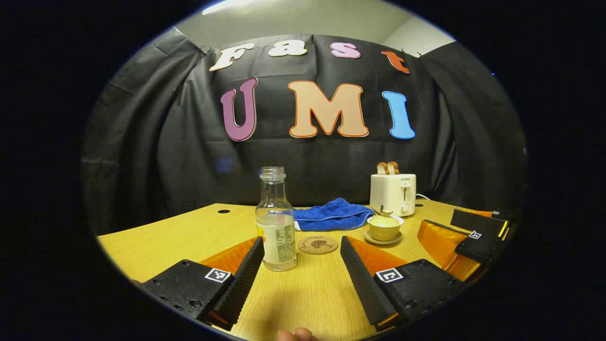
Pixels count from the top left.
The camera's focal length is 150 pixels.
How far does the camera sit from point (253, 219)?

485 millimetres

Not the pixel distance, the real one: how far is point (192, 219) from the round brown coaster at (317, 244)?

465 millimetres

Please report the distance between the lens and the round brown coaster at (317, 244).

312 millimetres

